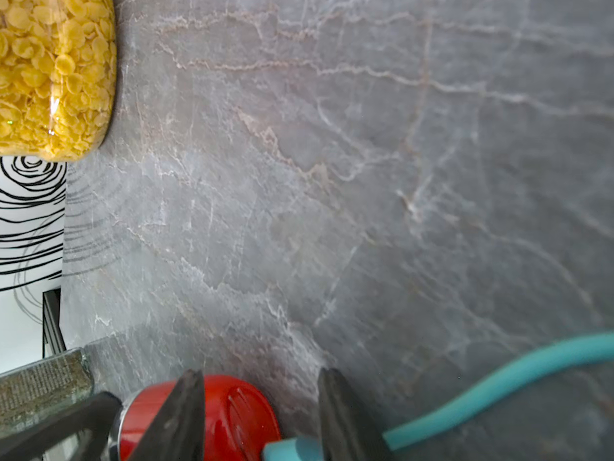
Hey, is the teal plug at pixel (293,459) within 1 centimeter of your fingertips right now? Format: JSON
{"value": false}

